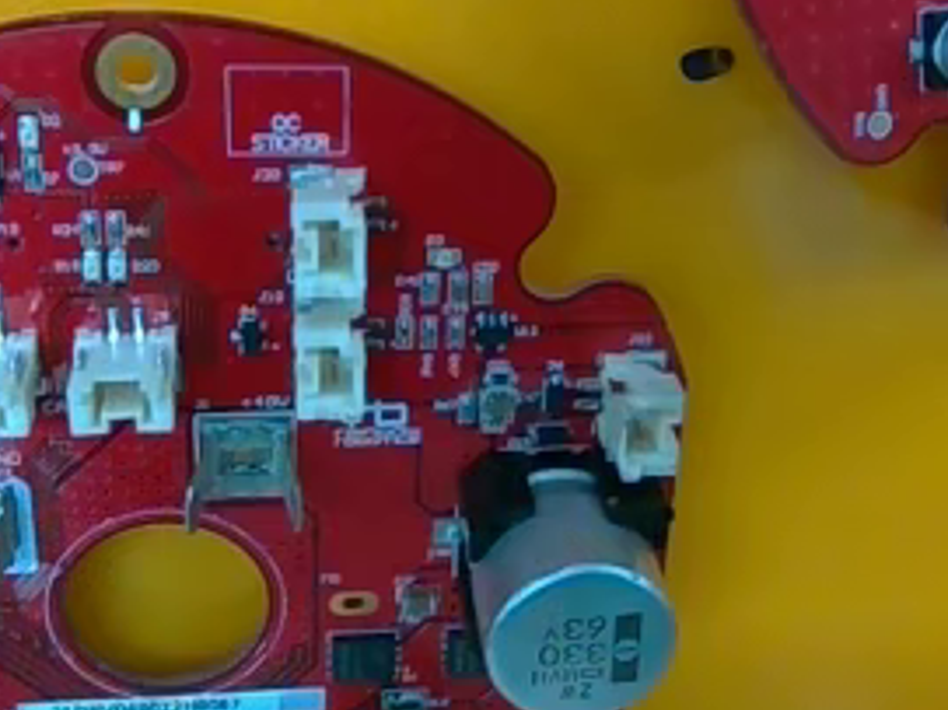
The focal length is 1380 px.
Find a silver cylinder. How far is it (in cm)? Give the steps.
Location: (575, 613)
Opposite edges: (476, 617), (660, 576)
Apparent size = √((660 − 476)² + (617 − 576)²) = 189 px
Physical size ≈ 1.5 cm
Distance = focal length × physical size ÷ apparent size = 1380 × 1.5 ÷ 189 = 11.0 cm
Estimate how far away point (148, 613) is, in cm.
13.1
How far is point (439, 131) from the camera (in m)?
0.112
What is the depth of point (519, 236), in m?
0.117
